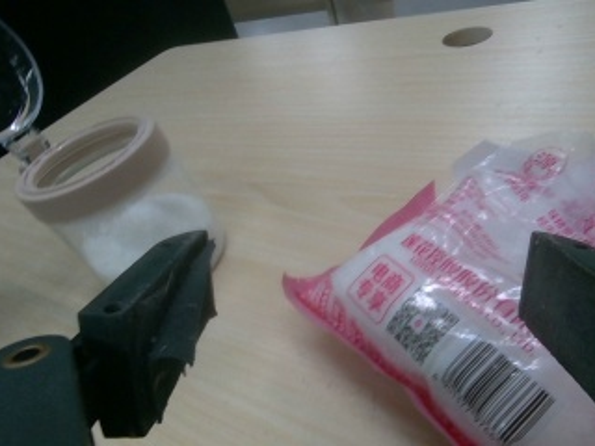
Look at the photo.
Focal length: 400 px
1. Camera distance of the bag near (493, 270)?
0.143 m
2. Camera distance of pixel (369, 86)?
0.378 m
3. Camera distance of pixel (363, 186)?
0.275 m
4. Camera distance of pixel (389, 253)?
0.171 m
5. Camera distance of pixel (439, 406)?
0.132 m
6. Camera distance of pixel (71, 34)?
0.959 m
